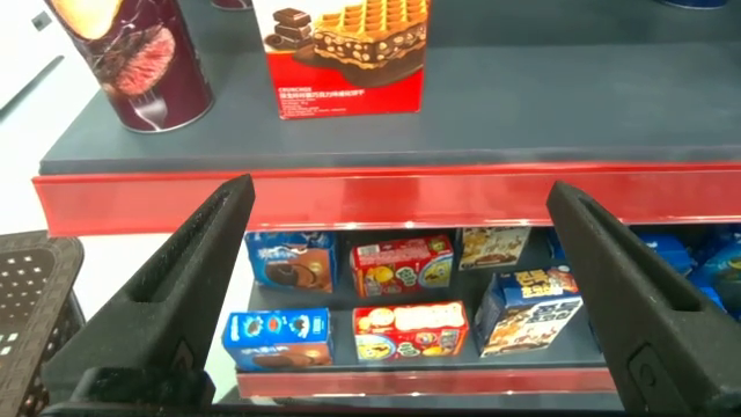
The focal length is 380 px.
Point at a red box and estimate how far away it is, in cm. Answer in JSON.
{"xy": [420, 329], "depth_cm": 48.7}
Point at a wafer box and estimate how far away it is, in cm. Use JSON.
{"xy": [343, 45], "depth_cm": 22.4}
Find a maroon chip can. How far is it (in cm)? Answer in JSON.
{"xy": [130, 35], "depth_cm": 21.5}
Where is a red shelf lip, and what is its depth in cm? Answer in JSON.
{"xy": [322, 198], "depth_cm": 24.0}
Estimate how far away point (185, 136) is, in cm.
25.1
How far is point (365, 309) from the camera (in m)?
0.502
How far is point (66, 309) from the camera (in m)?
0.268
